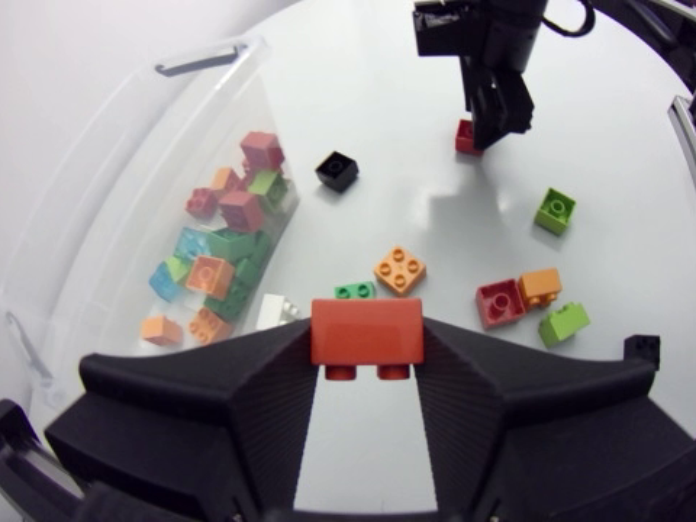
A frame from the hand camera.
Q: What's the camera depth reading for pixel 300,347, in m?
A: 0.083 m
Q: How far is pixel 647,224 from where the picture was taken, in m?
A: 0.235 m
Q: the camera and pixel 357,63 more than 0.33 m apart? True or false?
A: true
